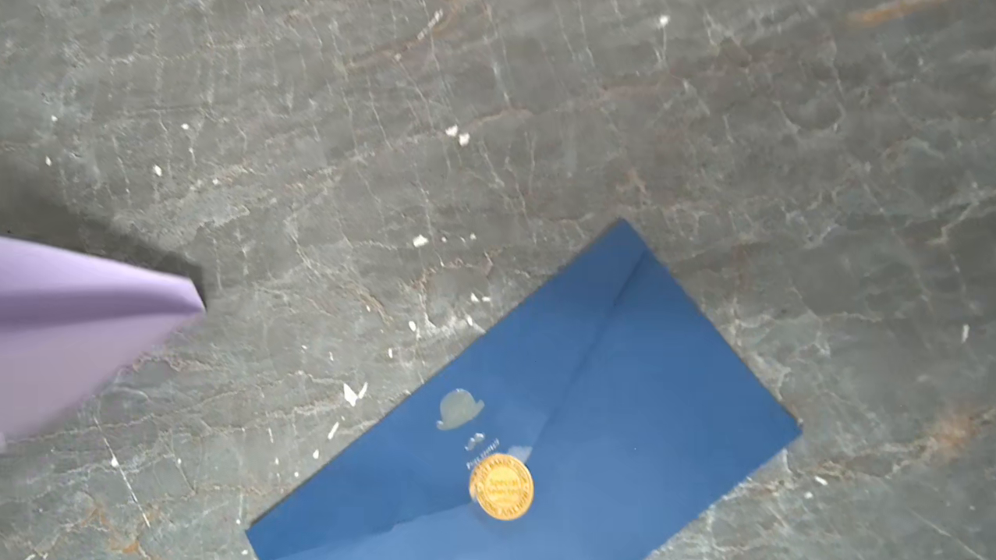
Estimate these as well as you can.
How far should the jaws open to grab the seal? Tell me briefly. The seal has a width of 28 millimeters.
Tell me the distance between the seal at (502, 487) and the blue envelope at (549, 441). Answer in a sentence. Measured in 3D, the distance from the seal to the blue envelope is 28 millimeters.
